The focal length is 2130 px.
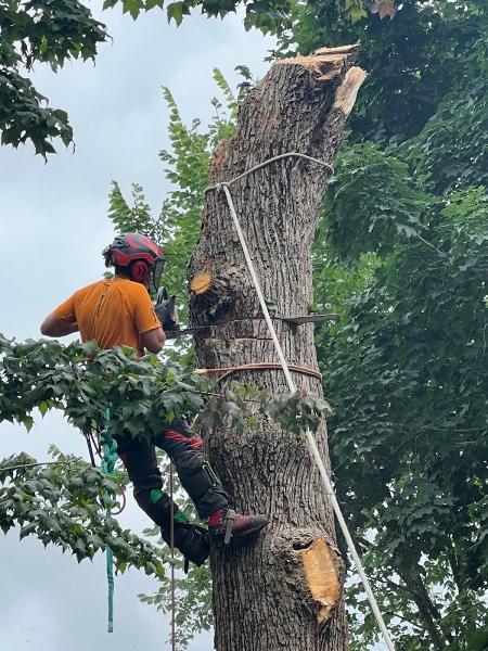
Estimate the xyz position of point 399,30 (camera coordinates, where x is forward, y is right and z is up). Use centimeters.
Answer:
(2178, 159, 301)

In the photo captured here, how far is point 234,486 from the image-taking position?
8.79 m

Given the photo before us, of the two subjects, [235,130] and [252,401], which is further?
[235,130]

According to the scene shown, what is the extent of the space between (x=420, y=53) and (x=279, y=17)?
9357 mm

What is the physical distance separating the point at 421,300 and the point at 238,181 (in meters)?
8.69

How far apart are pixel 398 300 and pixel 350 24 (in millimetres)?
3655

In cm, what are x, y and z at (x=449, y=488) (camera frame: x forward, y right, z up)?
(1848, 178, -142)

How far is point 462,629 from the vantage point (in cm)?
1831

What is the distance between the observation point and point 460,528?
1783 centimetres

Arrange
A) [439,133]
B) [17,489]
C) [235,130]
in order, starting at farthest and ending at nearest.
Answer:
1. [439,133]
2. [235,130]
3. [17,489]

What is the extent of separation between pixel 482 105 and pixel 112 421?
40.9ft

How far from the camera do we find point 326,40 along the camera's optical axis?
21.9 metres

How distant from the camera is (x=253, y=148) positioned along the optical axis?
10.7 metres

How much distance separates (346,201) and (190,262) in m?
9.07

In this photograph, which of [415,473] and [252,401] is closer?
[252,401]

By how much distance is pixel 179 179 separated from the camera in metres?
23.5

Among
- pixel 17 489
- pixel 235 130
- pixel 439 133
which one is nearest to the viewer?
pixel 17 489

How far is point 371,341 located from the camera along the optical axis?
19.8 metres

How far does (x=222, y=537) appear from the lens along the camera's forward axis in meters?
8.50

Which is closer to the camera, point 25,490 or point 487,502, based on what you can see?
point 25,490

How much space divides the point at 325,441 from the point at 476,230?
878 cm

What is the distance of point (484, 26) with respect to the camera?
2181 cm

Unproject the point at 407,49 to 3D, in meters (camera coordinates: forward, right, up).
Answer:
(22.33, 1.71, 2.89)
